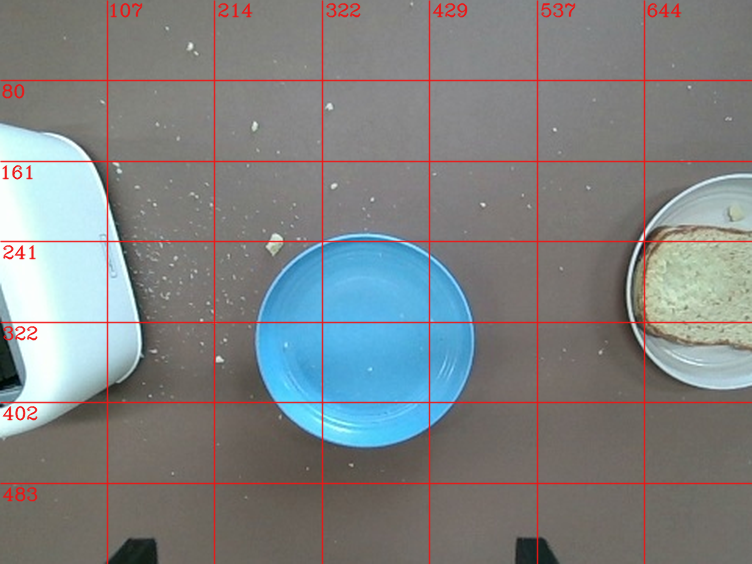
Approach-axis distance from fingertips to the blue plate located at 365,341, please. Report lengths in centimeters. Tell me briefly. That'd be 40.6 centimeters.
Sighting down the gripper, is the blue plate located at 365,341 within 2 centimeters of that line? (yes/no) Yes
